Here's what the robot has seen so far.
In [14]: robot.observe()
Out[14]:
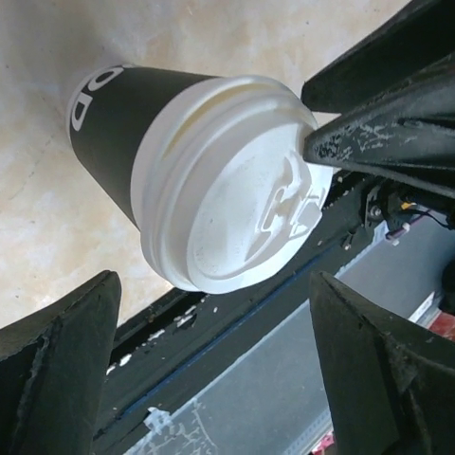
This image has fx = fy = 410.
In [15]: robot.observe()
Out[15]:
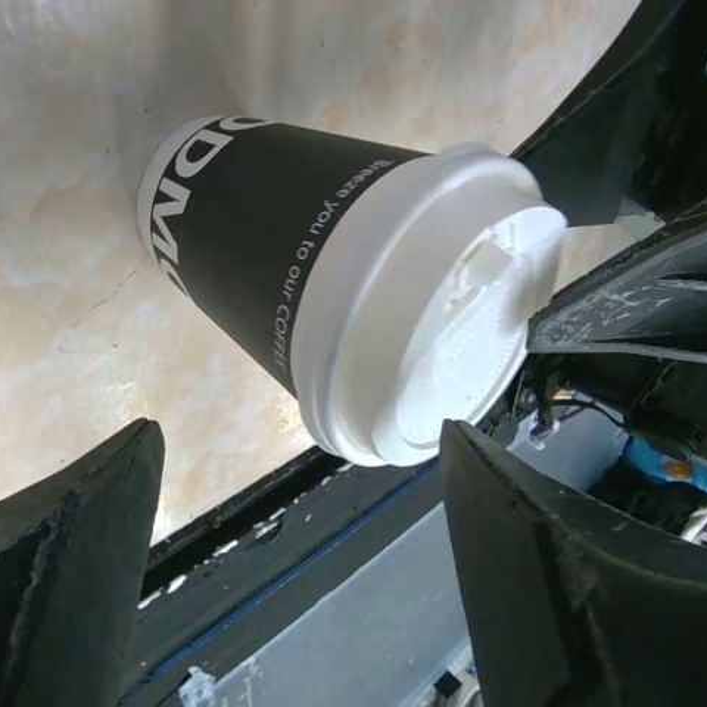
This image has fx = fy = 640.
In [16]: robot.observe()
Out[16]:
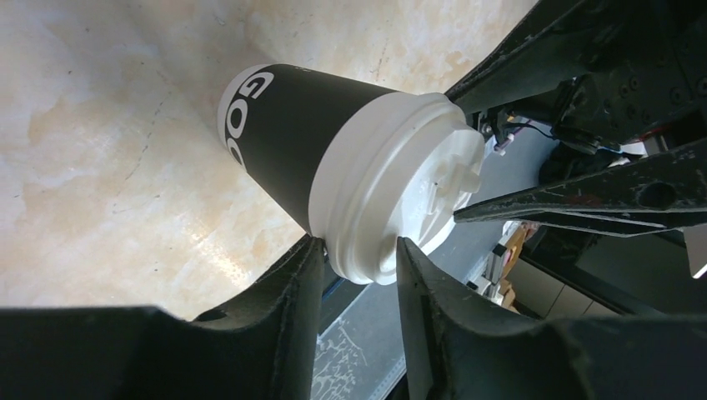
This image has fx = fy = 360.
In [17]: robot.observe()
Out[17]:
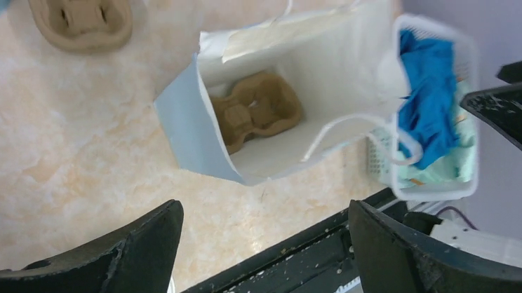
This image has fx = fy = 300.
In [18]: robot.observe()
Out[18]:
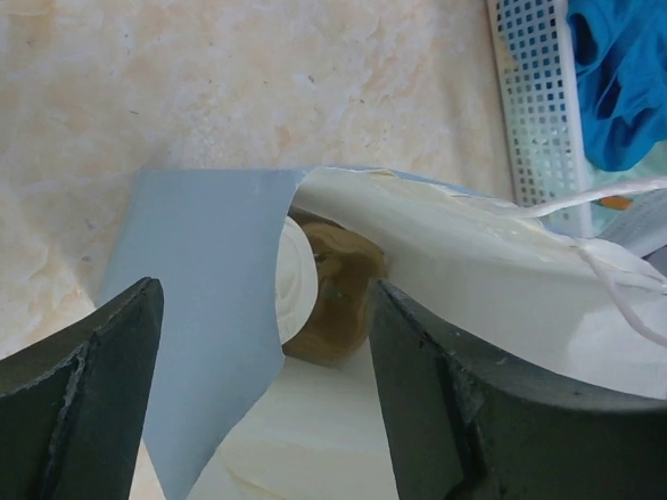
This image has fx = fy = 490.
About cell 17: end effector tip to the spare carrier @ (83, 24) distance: 401 mm
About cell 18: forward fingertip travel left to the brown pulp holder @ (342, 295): 136 mm
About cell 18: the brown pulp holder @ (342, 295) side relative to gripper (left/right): Right
